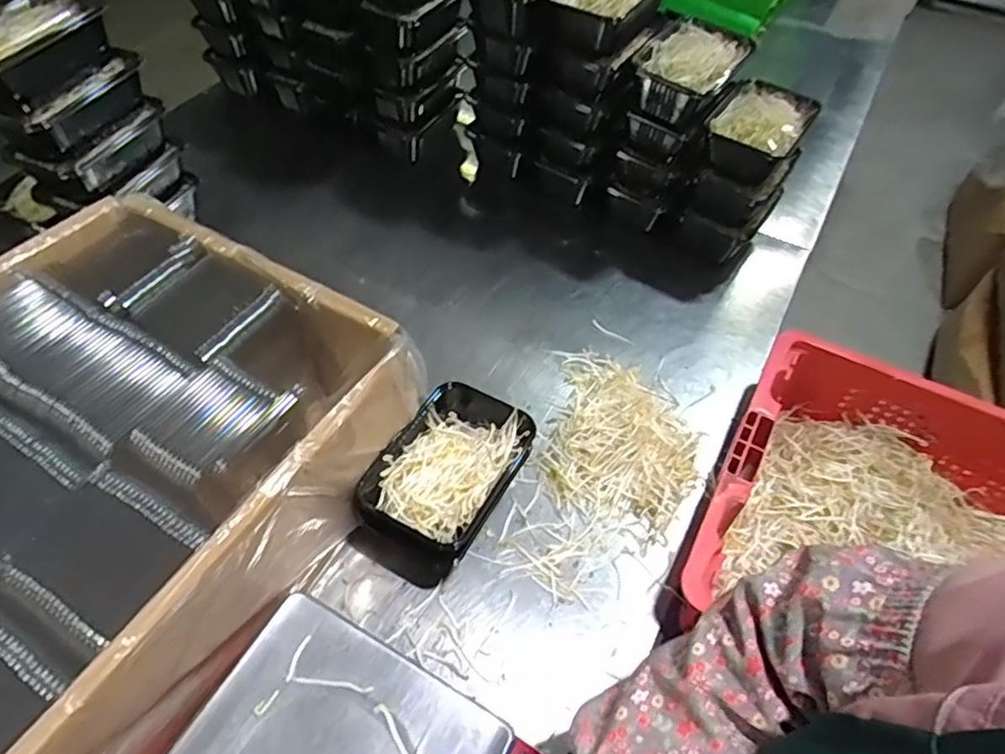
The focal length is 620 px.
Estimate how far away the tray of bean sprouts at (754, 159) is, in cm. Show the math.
Edges: (780, 86), (726, 177)
True size ≈ 14.9 cm
Apparent size = sqrt((780 - 726)^2 + (177 - 86)^2) = 106 px
Distance = focal length * true size / apparent size = 620 * 14.9 / 106 = 87.2 cm
